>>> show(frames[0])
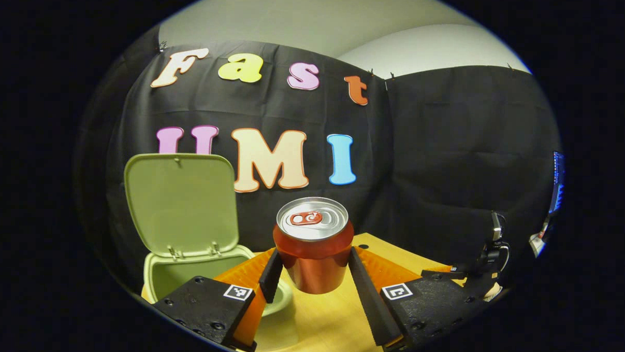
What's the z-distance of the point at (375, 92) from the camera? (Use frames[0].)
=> 36.0 inches
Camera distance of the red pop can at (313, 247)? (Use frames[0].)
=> 3.4 inches
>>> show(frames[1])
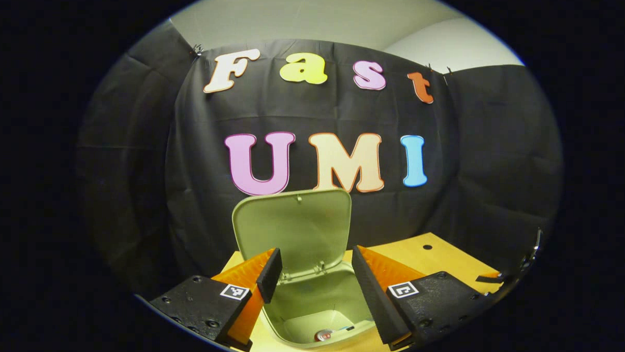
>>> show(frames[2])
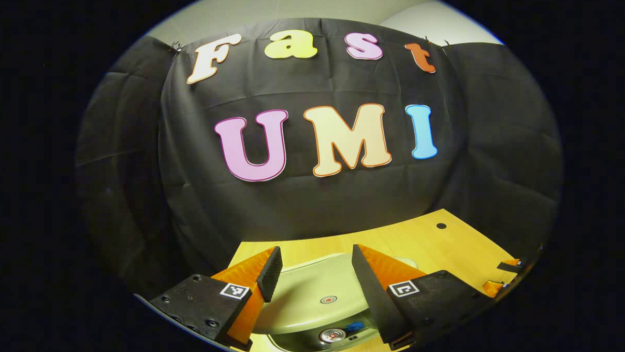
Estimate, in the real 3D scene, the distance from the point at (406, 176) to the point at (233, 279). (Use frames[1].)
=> 31.5 inches
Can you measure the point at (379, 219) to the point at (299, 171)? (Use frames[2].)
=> 17.8 inches
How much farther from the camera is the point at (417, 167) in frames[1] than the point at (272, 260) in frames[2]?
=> 22.8 inches
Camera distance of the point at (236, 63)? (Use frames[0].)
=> 21.8 inches
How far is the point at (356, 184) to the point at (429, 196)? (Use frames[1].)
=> 17.9 inches
